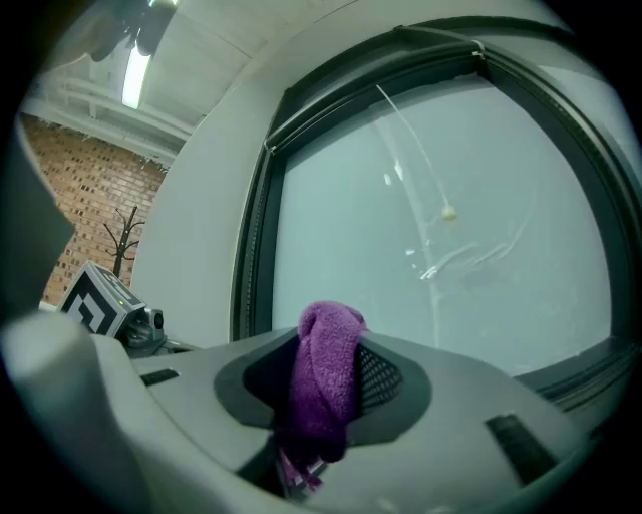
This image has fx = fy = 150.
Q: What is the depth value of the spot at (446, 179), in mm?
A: 214mm
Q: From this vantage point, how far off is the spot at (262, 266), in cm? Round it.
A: 42cm
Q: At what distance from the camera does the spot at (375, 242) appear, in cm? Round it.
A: 28cm
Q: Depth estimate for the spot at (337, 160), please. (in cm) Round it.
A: 39cm
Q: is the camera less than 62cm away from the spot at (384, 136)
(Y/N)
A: Y
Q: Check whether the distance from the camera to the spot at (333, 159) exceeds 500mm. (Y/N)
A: N
